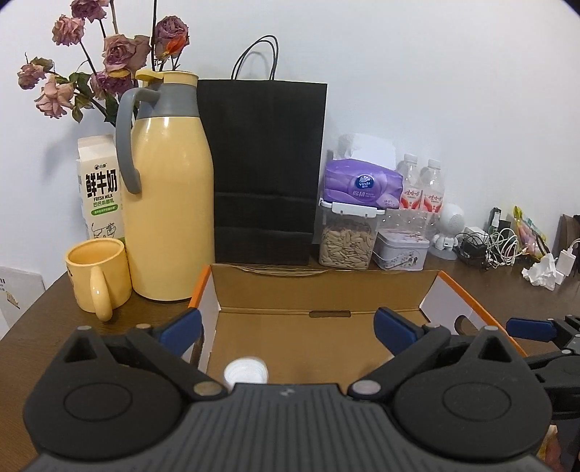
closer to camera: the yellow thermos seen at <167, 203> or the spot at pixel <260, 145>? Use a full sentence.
Comparing the yellow thermos seen at <167, 203> with the spot at pixel <260, 145>, the nearer to the camera is the yellow thermos seen at <167, 203>.
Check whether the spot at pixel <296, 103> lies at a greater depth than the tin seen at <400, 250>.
no
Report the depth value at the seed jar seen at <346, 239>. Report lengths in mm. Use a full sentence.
In this image, the depth of the seed jar seen at <346, 239> is roughly 477 millimetres.
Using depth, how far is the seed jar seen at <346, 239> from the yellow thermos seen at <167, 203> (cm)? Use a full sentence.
Taking depth into account, the seed jar seen at <346, 239> and the yellow thermos seen at <167, 203> are 30.6 centimetres apart.
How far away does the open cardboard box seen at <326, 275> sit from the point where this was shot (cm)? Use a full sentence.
The z-distance from the camera to the open cardboard box seen at <326, 275> is 34.2 centimetres.
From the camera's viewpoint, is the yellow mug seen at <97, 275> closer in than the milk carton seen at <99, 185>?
yes
